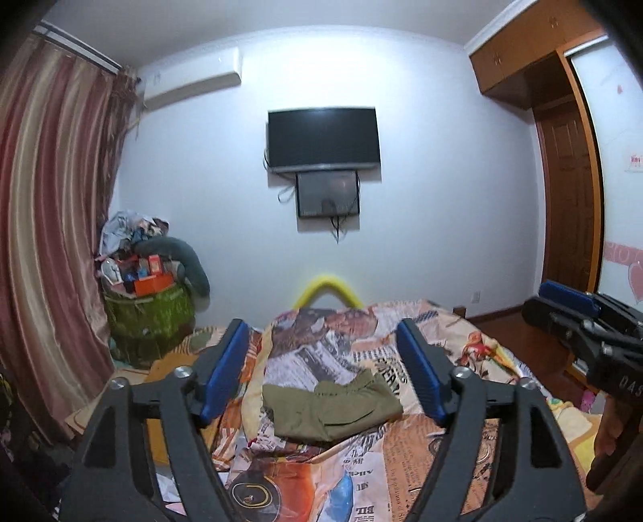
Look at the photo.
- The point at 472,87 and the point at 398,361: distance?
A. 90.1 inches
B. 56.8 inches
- A. 90.1 inches
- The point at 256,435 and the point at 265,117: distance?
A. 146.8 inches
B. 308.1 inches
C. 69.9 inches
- C. 69.9 inches
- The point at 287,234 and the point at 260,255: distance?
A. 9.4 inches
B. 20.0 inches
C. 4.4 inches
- A. 9.4 inches
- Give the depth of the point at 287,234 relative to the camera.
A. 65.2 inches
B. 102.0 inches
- A. 65.2 inches
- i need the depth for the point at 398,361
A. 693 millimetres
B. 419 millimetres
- A. 693 millimetres
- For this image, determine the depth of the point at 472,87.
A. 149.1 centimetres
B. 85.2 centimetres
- A. 149.1 centimetres
